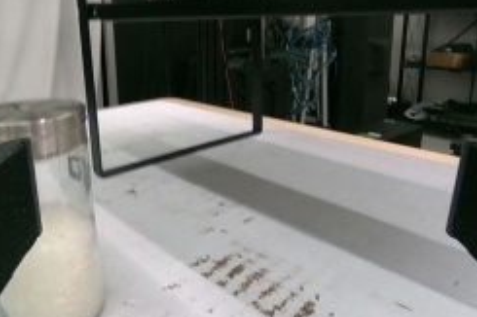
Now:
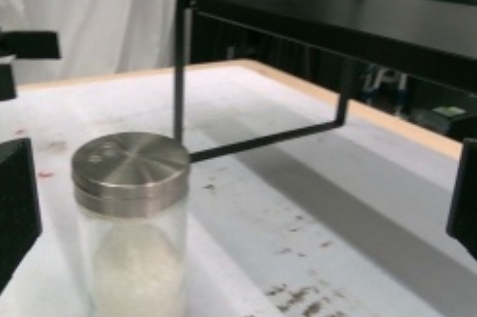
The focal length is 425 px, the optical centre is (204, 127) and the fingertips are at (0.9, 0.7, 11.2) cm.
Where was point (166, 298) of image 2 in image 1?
[75, 258]
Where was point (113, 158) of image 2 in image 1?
[6, 112]
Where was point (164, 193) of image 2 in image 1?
[57, 131]
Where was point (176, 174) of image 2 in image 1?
[67, 114]
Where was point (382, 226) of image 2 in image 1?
[301, 200]
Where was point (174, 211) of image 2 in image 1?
[70, 157]
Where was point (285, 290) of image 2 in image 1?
[208, 260]
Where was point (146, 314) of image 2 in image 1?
[55, 276]
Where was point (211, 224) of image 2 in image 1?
[133, 219]
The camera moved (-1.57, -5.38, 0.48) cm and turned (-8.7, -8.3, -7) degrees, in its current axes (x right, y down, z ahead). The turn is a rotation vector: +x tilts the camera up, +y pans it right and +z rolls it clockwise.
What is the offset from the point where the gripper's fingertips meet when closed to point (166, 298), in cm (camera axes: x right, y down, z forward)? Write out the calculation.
Match in image 1: (75, 258)
Lens distortion: small
Without the rotation = (75, 258) rotated by (8.7, 8.3, 7) degrees = (133, 175)
Disparity in y = 175 − 298 = -123 px
Pixels from centre = 175 − 127 = 48 px
Depth = (focal length × move down − pixels from centre × move ahead) ÷ disparity = (425 × (-5.38) − 48 × 0.48) ÷ (-123) = (-2286.5 − 23.04) ÷ (-123) = -2309.54 ÷ (-123) = 18.8 cm
Right of the camera = (x − centre x) × depth ÷ focal length = (166 − 204) × 18.8 ÷ 425 = -1.7 cm
Down from the camera = (y − centre y) × depth ÷ focal length = (298 − 127) × 18.8 ÷ 425 = 7.6 cm
From the fingertips = (right, down, depth) − fingertips = (-1.7, 7.6, 18.8) − (0.9, 0.7, 11.2) = (-2.6, 6.9, 7.6) cm
Between the fingers? no
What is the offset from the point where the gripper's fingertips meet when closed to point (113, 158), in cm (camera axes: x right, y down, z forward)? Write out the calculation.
Match in image 1: (6, 112)
Lens distortion: small
Without the rotation = (6, 112) rotated by (8.7, 8.3, 7) degrees = (80, 29)
Disparity in y = 29 − 158 = -129 px
Pixels from centre = 29 − 127 = -98 px
Depth = (focal length × move down − pixels from centre × move ahead) ÷ disparity = (425 × (-5.38) − (-98) × 0.48) ÷ (-129) = (-2286.5 − (-47.04)) ÷ (-129) = -2239.46 ÷ (-129) = 17.4 cm
Right of the camera = (x − centre x) × depth ÷ focal length = (113 − 204) × 17.4 ÷ 425 = -3.7 cm
Down from the camera = (y − centre y) × depth ÷ focal length = (158 − 127) × 17.4 ÷ 425 = 1.3 cm
From the fingertips = (right, down, depth) − fingertips = (-3.7, 1.3, 17.4) − (0.9, 0.7, 11.2) = (-4.6, 0.6, 6.2) cm
Between the fingers? no
